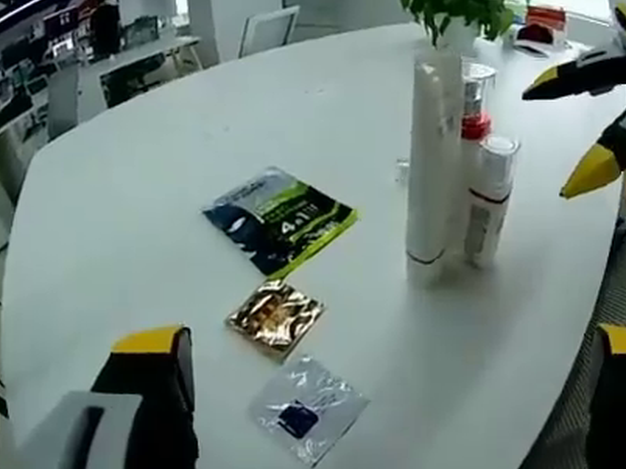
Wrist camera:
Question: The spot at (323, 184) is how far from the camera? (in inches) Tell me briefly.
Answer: The z-distance from the camera to the spot at (323, 184) is 15.6 in.

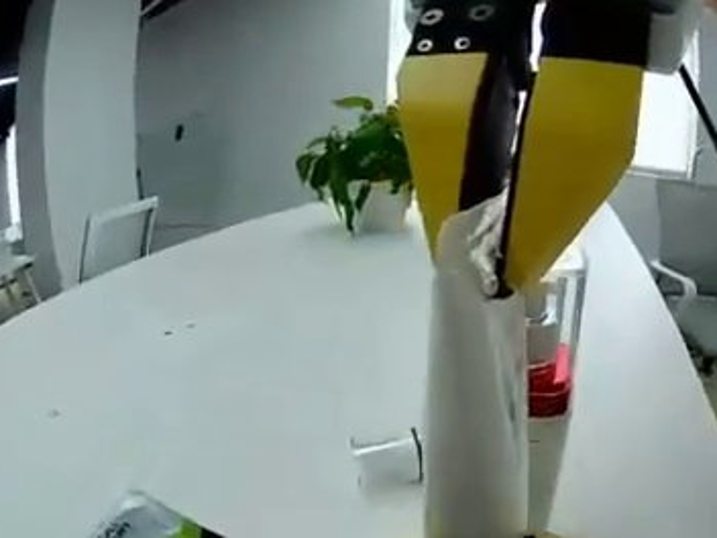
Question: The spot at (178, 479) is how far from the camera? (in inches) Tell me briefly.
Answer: The z-distance from the camera to the spot at (178, 479) is 10.4 in.

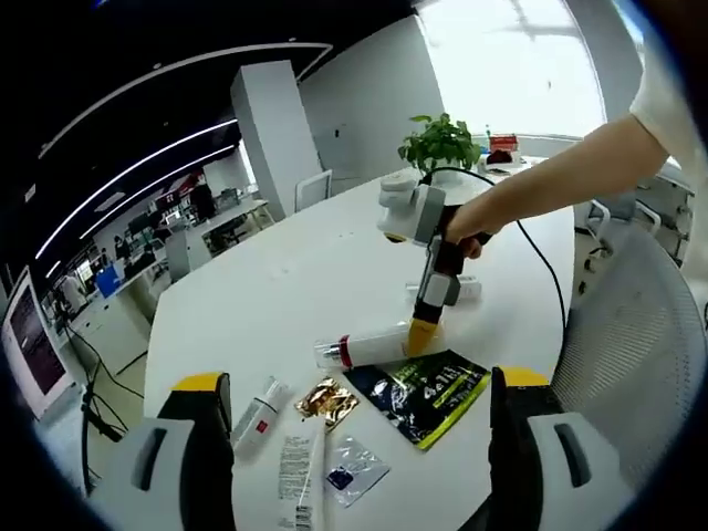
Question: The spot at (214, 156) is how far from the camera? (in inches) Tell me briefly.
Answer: The z-distance from the camera to the spot at (214, 156) is 161.9 in.

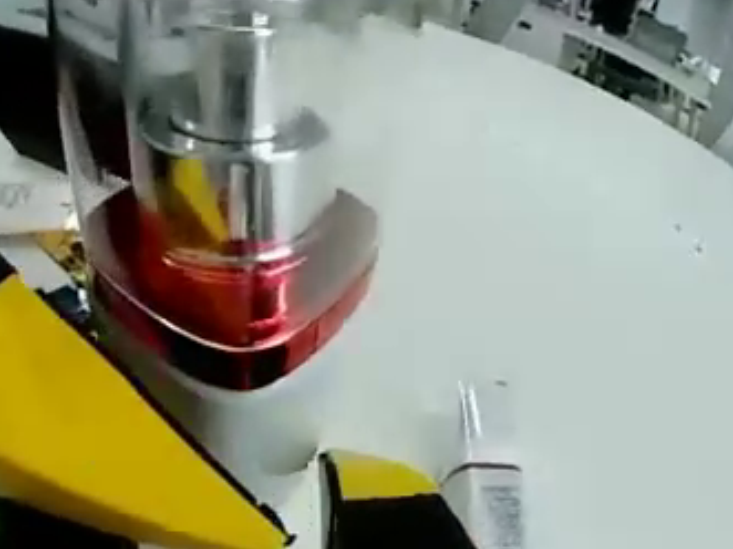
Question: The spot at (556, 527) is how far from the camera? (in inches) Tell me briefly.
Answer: The z-distance from the camera to the spot at (556, 527) is 6.7 in.

